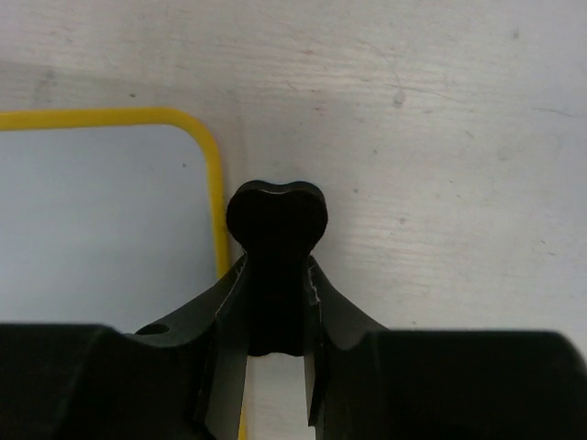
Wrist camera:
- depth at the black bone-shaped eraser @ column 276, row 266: 0.139 metres
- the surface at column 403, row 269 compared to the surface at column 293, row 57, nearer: the surface at column 293, row 57
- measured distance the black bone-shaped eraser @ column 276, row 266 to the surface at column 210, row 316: 0.055 metres
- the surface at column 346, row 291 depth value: 0.162 metres
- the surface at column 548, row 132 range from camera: 0.140 metres
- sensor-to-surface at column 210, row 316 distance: 0.086 metres
